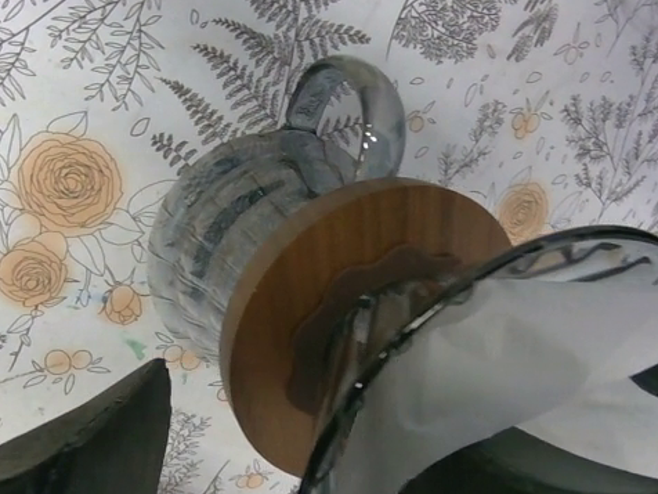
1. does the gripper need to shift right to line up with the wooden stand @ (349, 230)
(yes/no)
Yes.
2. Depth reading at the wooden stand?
14.1 cm.
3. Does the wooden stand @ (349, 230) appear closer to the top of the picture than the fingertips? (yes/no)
Yes.
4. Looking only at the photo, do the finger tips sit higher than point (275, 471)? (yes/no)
Yes.
